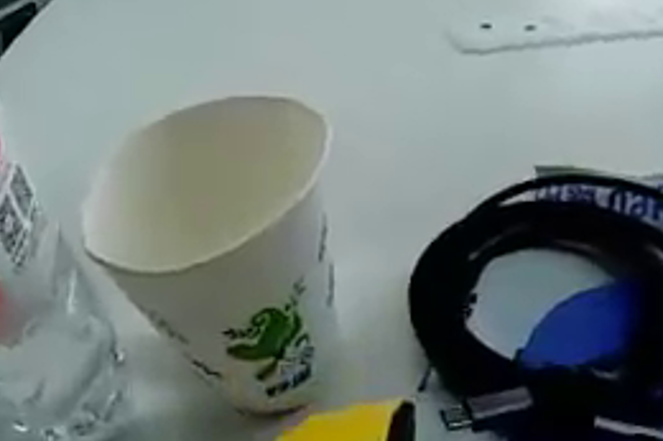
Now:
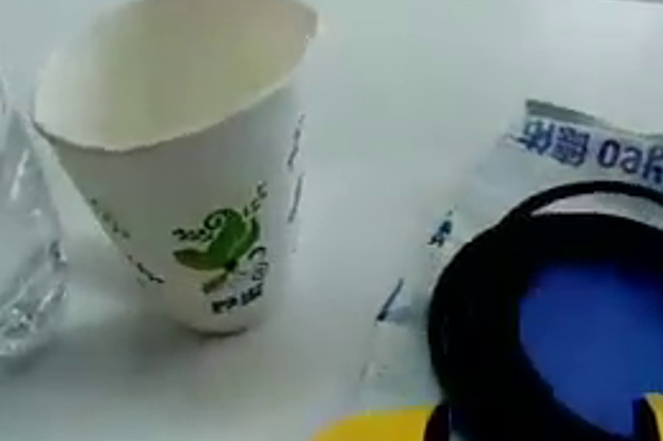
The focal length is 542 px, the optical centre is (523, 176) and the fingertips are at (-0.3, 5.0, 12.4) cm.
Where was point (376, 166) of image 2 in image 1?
[401, 244]
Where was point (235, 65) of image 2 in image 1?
[260, 177]
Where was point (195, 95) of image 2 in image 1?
[227, 211]
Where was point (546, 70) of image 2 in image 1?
[551, 126]
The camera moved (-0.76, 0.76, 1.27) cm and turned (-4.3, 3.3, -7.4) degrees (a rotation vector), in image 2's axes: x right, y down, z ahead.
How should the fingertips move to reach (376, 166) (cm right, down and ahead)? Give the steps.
Match in image 1: (401, 244)
Lens distortion: small
Without the rotation = (401, 244) rotated by (4.3, -3.3, 7.4) degrees = (363, 185)
Parallax in y = 185 - 166 = 19 px
Pixels from centre = 185 - 176 = 9 px
Depth = (focal length · move down - pixels from centre · move ahead) / parallax = (542 · 0.76 - 9 · 1.27) / 19 = (411.92 - 11.43) / 19 = 400.49 / 19 = 21.1 cm
Right of the camera ≈ -5.9 cm
Down from the camera ≈ -0.4 cm
From the fingertips = (right, down, depth) - fingertips = (-5.9, -0.4, 21.1) - (-0.3, 5.0, 12.4) = (-5.6, -5.4, 8.7) cm
Between the fingers? no
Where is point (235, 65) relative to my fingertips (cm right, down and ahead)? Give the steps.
Match in image 1: (260, 177)
Lens distortion: too large to triangulate
Depth by eye ≈ 13.3 cm
Right of the camera ≈ -8.0 cm
Down from the camera ≈ -3.1 cm
From the fingertips = (right, down, depth) - fingertips = (-8.0, -3.1, 13.3) - (-0.3, 5.0, 12.4) = (-7.7, -8.1, 0.9) cm
Between the fingers? no
